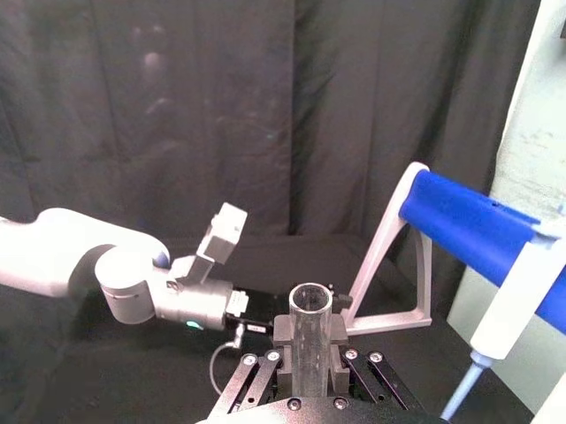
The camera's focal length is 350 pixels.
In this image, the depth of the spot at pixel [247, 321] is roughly 0.39 m.
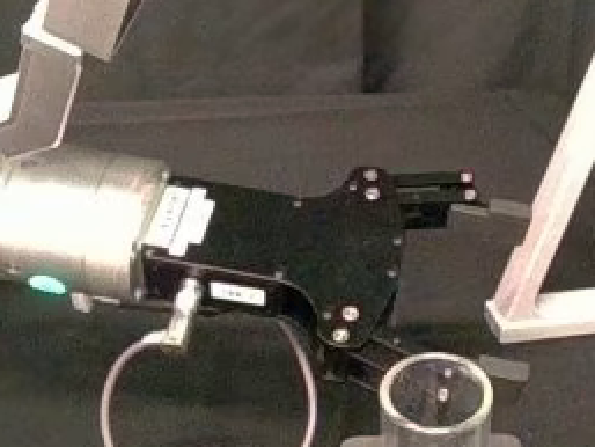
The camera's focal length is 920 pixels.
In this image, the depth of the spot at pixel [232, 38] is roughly 0.77 m.
